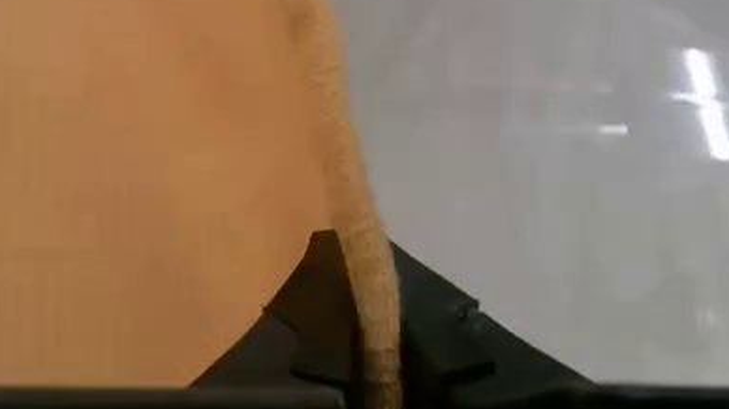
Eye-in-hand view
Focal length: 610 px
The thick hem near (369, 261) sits ninety-three millimetres from the camera.
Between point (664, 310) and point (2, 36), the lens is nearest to point (2, 36).
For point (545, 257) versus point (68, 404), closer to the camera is point (68, 404).
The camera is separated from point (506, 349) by sixty-nine millimetres.
